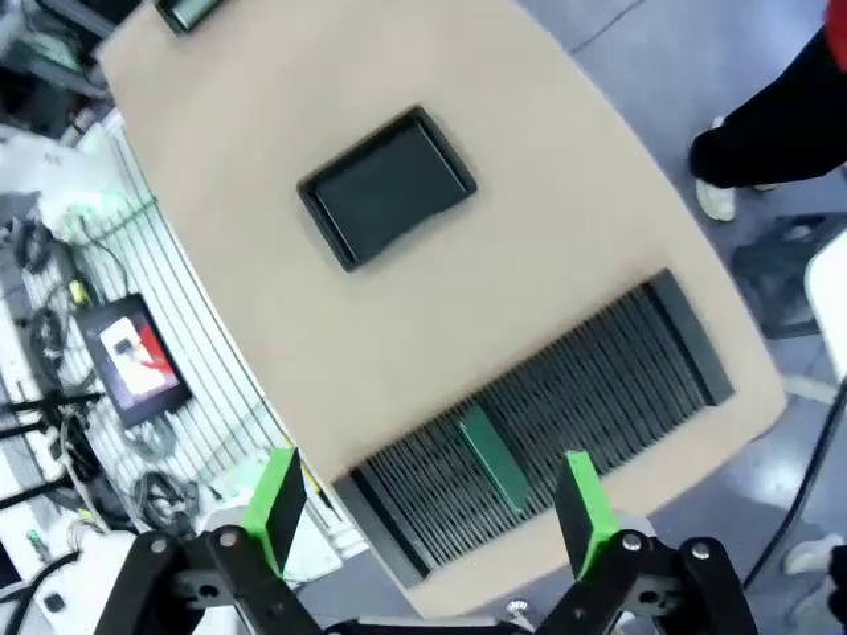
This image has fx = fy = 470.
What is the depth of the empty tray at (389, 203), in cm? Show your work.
Actual span ~ 19.0 cm
Edge pixels: (320, 230), (450, 146)
Span in the image = sqrt((450 - 320)**2 + (230 - 146)**2) = 155 px
Depth = focal length * actual span / span in the image = 470 * 19.0 / 155 = 57.6 cm
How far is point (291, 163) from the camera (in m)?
0.60
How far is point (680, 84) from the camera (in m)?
1.28
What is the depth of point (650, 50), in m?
1.29
